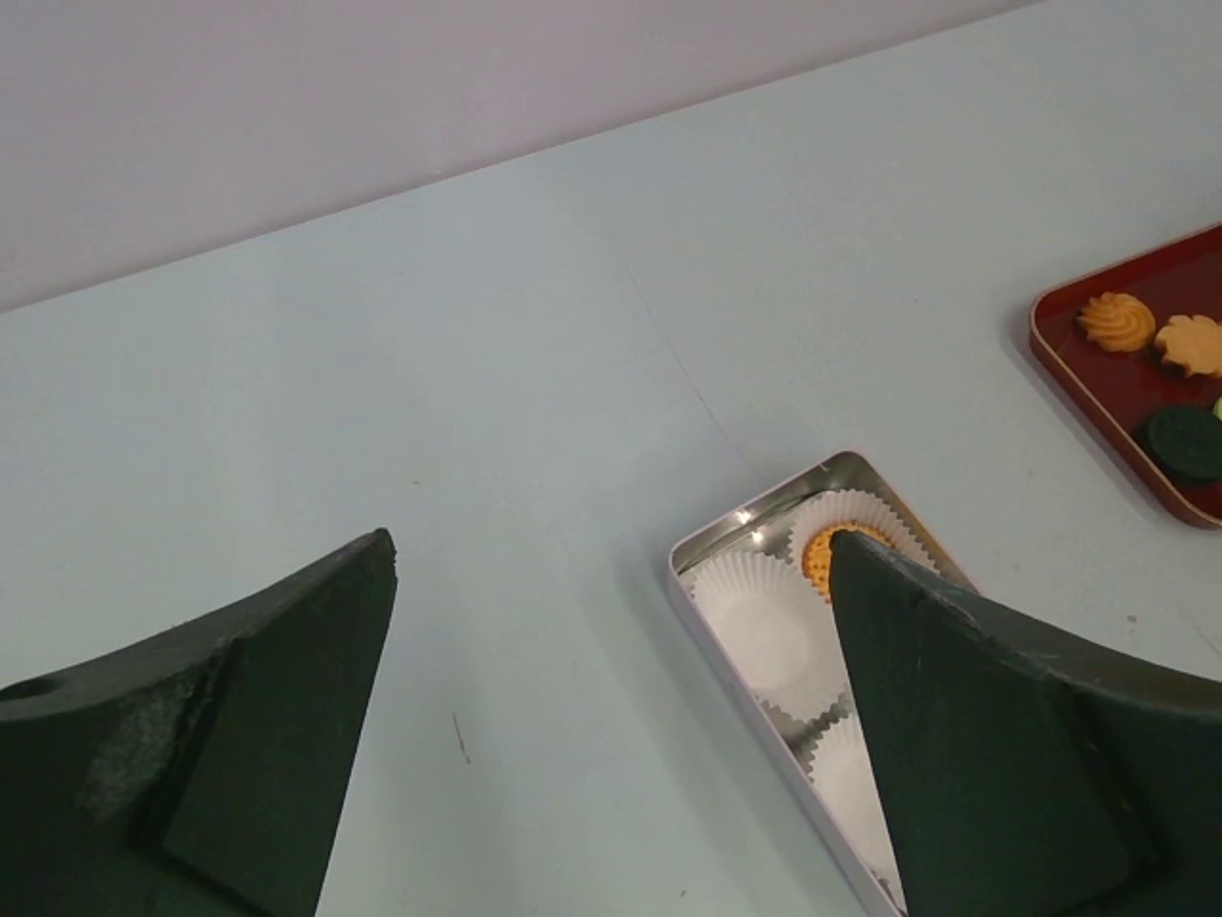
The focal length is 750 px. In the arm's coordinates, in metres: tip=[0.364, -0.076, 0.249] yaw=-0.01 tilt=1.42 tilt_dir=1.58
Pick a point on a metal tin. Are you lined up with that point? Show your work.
Metal tin: pixel (757, 526)
Going straight down, the gripper lands at: (654, 756)
Gap right in the image ≈ 0.055 m
Gap up in the image ≈ 0.103 m
Image right, in the arm's axes = (cos(yaw), sin(yaw)) = (cos(-0.01), sin(-0.01)) = (1.000, -0.010)
Image up, in the arm's axes = (-sin(yaw), cos(yaw)) = (0.010, 1.000)
Move = gap right * image right + gap up * image up = 0.055 * (1.000, -0.010) + 0.103 * (0.010, 1.000) = (0.056, 0.102) m
Goal = tip + move = (0.364, -0.076) + (0.056, 0.102) = (0.420, 0.026) m
Distance to move = sqrt(0.056^2 + 0.102^2) = 0.116 m
Lined up (within 0.02 m)? 0.116 >= 0.02, so no
